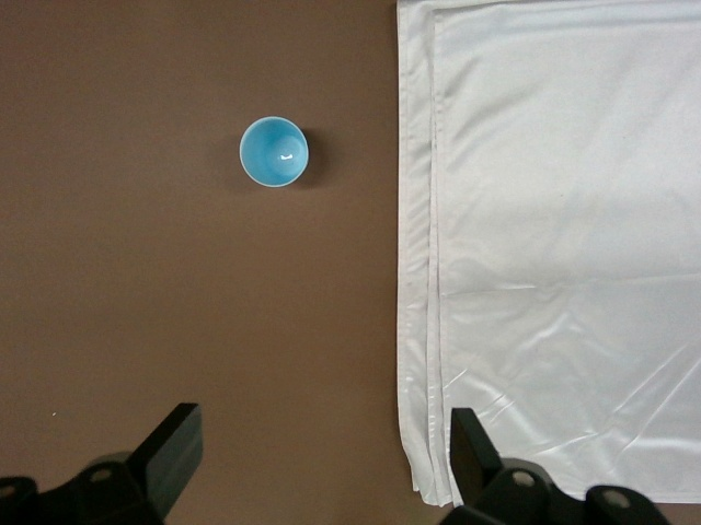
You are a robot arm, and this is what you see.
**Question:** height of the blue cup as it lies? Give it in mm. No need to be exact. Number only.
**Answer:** 64

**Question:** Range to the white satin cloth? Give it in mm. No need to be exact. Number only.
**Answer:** 568

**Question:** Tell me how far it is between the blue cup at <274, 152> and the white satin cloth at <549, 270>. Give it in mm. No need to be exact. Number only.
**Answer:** 395

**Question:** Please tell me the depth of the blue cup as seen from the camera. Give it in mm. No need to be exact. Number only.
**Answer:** 539

